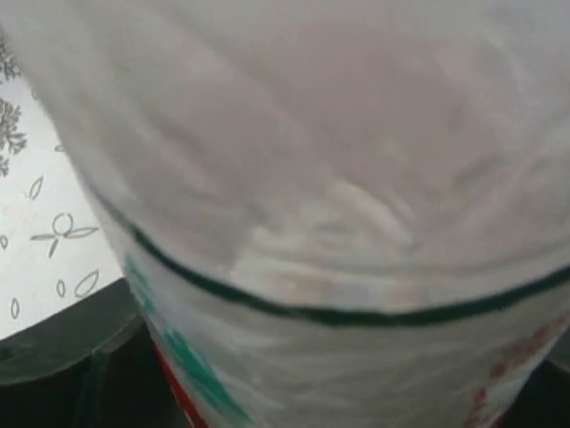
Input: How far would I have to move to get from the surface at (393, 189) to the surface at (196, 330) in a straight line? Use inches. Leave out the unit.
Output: 1
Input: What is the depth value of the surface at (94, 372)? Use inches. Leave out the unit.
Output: 3
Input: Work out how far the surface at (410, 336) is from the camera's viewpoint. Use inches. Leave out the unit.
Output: 2
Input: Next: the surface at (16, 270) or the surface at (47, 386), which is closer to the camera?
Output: surface at (47, 386)
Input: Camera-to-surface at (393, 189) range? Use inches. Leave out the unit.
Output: 2
